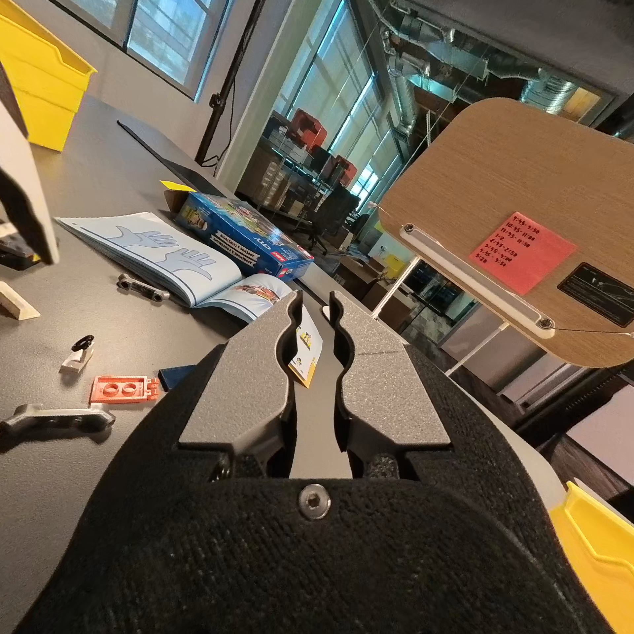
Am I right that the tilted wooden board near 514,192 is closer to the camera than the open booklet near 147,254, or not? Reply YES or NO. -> NO
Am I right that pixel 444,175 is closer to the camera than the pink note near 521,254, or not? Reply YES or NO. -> NO
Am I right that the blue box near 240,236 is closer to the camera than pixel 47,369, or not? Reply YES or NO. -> NO
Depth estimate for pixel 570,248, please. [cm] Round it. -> around 30 cm
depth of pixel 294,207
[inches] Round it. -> around 170 in
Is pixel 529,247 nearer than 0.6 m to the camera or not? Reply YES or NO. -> YES
